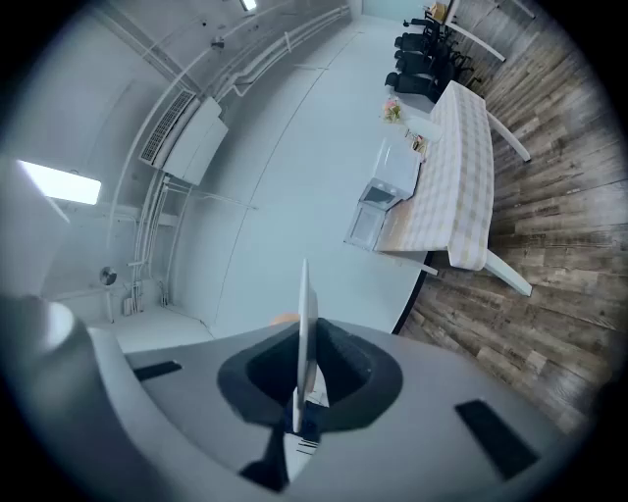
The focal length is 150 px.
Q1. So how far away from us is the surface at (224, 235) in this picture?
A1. 5.4 ft

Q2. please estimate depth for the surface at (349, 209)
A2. 4.8 ft

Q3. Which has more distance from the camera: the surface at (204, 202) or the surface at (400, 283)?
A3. The surface at (204, 202)

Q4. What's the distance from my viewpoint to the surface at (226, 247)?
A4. 5.3 ft

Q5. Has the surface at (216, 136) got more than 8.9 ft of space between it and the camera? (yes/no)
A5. No

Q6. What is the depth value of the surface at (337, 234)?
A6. 4.9 ft

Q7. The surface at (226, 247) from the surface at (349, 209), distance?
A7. 4.9 ft

